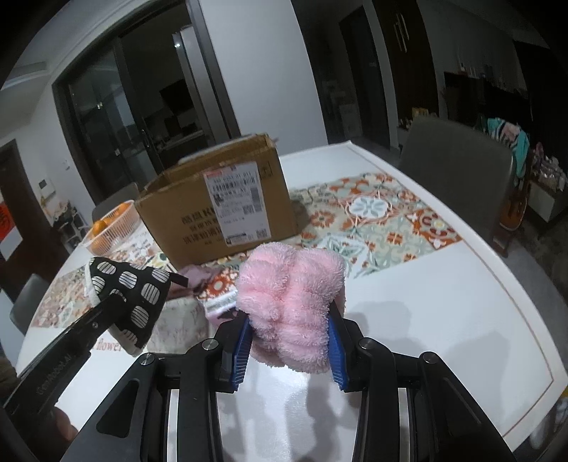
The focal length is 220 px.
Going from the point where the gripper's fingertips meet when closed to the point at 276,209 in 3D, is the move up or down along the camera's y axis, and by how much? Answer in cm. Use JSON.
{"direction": "up", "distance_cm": 8.8}

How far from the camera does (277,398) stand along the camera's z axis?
0.17 metres

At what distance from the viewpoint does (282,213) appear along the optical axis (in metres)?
0.33

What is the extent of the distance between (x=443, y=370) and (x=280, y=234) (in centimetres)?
31.0

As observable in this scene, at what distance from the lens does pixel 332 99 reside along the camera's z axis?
9.874ft

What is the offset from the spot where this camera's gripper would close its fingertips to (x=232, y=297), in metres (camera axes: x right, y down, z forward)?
(-0.058, 0.019, 0.092)

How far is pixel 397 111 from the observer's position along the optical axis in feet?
6.38

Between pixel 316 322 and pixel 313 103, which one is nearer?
pixel 316 322

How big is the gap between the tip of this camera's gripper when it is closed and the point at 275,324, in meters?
0.03

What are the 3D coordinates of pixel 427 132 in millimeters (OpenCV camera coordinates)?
(349, -280, 409)

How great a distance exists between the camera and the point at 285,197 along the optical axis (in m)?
0.31

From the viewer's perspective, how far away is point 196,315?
242 millimetres

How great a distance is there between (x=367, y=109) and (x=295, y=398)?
358.6 cm

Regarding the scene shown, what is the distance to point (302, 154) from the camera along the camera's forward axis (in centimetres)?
69.2

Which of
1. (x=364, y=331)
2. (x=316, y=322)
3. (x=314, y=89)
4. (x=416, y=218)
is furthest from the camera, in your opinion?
(x=314, y=89)

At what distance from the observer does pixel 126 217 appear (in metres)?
0.57

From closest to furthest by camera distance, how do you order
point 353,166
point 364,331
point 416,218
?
1. point 364,331
2. point 416,218
3. point 353,166

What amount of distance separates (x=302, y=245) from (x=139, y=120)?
1763 mm

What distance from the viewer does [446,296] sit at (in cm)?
20.5

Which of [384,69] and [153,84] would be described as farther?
[153,84]

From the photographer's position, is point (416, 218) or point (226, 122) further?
point (226, 122)

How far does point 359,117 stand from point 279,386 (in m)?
3.78

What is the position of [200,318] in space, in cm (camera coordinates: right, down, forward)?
(-10.6, 9.0, 24.2)

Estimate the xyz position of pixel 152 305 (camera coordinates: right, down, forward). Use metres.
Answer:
(-0.111, 0.050, 0.151)

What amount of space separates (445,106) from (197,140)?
3575 mm

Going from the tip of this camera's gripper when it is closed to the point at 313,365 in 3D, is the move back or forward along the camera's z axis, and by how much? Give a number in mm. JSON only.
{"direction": "back", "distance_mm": 35}

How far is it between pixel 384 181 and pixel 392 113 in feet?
7.98
